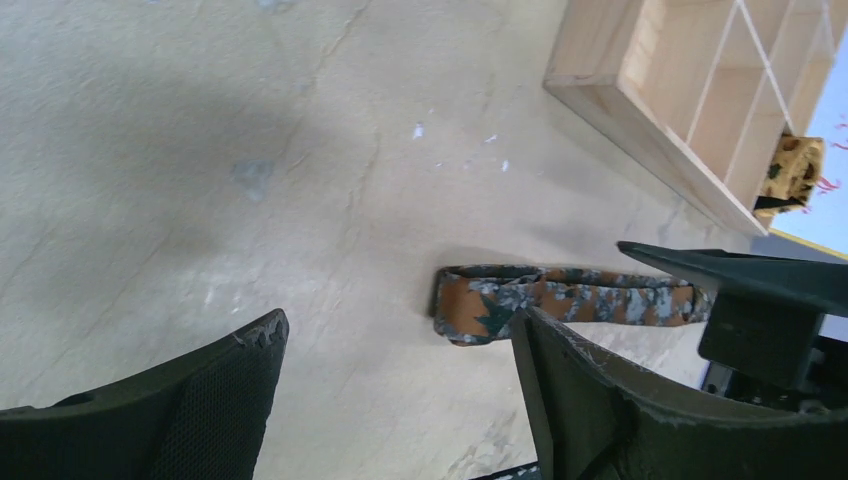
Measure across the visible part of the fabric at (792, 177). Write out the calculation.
Real size ≈ 8.3 cm
Opposite edges: (779, 212), (807, 138)
Size in the image = √((807 - 779)² + (212 - 138)²) = 79 px
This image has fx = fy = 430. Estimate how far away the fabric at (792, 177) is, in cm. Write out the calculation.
Distance from the camera = focal length · real size / size in the image = 430 · 8.3 / 79 = 45.2 cm
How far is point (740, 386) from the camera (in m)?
0.228
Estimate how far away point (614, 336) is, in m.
0.440
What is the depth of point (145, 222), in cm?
15.3
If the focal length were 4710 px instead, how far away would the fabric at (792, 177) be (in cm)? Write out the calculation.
Distance from the camera = focal length · real size / size in the image = 4710 · 8.3 / 79 = 494.8 cm
